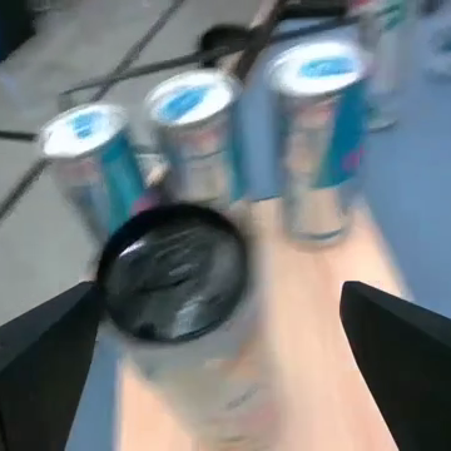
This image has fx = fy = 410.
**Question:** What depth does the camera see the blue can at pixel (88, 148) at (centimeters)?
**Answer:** approximately 23.1cm

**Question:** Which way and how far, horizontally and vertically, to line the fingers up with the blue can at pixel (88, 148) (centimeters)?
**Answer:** left 6.4cm and up 2.0cm

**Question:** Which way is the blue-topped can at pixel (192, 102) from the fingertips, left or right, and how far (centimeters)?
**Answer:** left 0.5cm

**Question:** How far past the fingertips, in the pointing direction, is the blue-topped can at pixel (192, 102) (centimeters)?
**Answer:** approximately 15.8cm

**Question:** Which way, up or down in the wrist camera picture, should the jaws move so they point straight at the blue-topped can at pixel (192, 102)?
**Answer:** up

